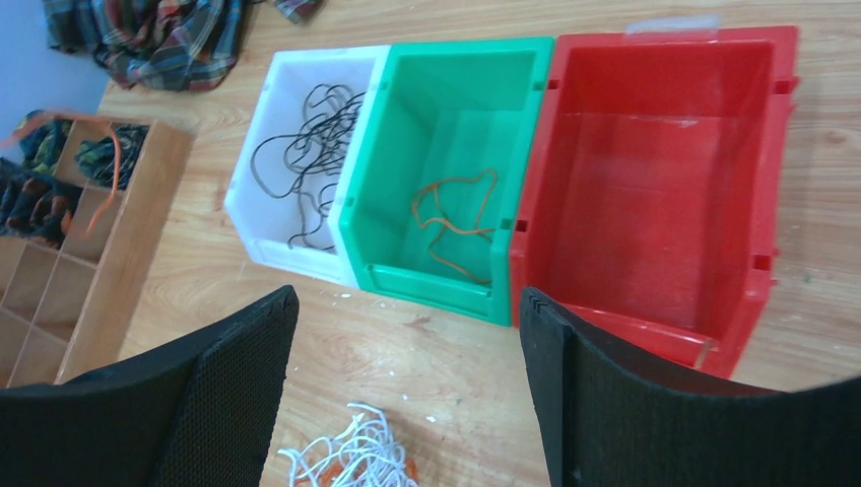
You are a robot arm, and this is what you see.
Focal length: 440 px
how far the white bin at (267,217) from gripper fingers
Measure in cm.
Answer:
27.7
